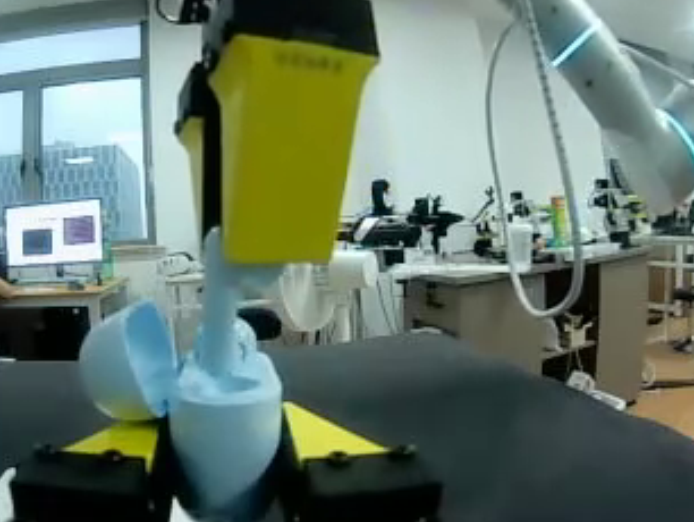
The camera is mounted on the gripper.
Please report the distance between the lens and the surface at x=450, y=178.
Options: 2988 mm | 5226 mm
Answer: 2988 mm
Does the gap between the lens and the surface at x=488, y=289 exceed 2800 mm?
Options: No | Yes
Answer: No
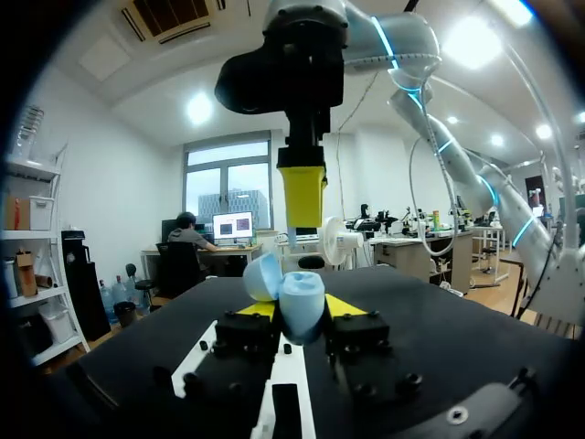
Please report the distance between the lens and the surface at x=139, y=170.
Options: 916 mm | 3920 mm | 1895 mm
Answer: 1895 mm
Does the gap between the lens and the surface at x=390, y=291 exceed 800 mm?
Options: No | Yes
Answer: No
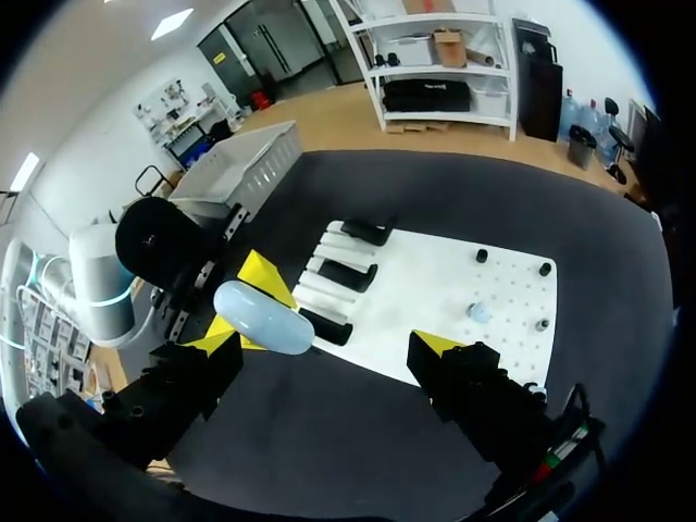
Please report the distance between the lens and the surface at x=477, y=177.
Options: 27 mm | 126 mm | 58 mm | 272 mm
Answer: 272 mm
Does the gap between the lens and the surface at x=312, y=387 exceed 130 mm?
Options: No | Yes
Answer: Yes
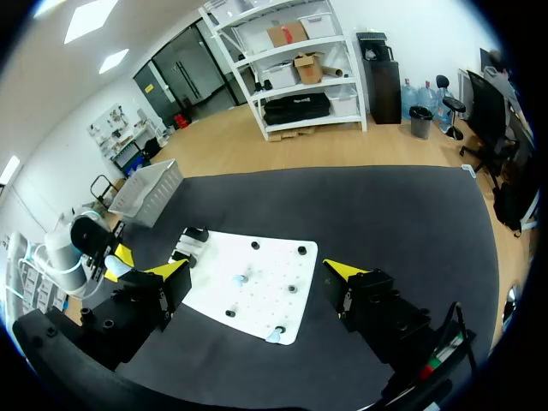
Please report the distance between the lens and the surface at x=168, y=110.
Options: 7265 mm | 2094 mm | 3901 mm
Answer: 3901 mm
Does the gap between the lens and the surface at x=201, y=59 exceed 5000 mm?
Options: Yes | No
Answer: No
